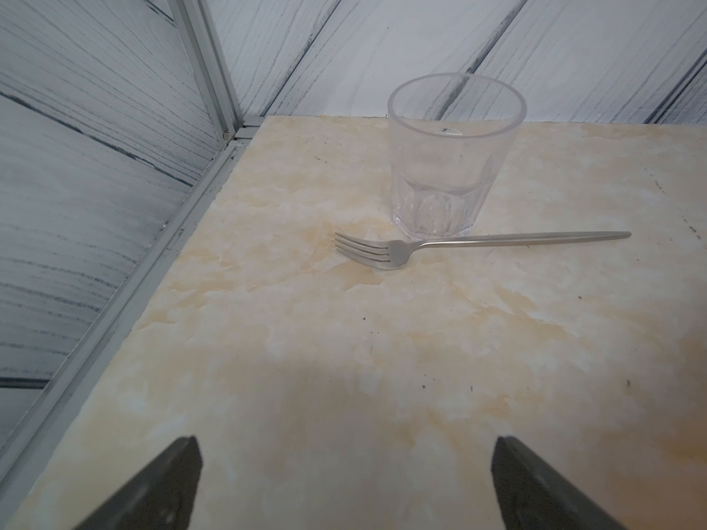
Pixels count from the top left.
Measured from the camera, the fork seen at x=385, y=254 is 23 cm away.
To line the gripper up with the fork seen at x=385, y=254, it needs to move 4 cm right.
